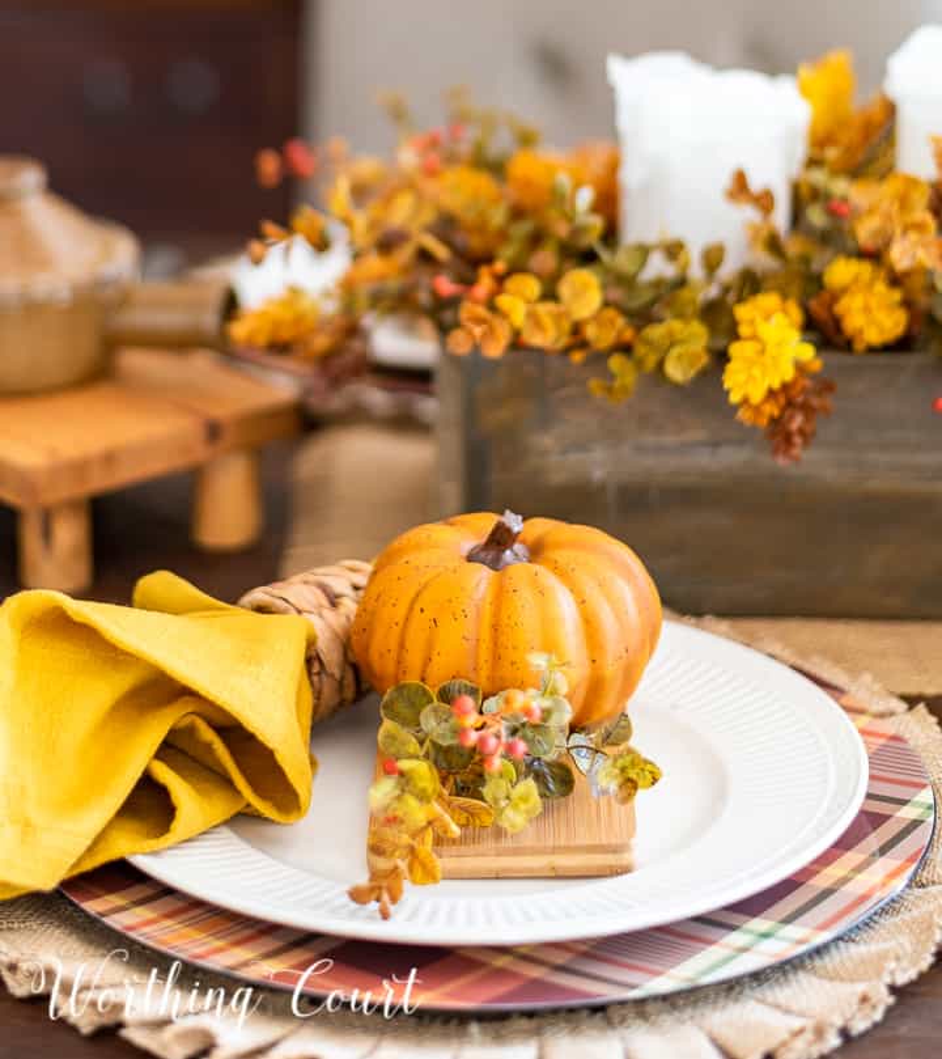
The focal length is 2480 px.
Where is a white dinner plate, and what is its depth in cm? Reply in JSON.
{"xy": [688, 826], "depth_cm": 85.3}
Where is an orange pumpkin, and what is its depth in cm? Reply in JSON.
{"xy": [510, 609], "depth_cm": 86.7}
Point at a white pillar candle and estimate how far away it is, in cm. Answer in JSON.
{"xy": [703, 148], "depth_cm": 105.3}
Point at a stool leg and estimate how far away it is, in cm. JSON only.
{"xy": [228, 503], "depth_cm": 118.8}
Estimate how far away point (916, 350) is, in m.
1.053
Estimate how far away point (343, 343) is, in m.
1.197
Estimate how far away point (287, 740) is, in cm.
84.8
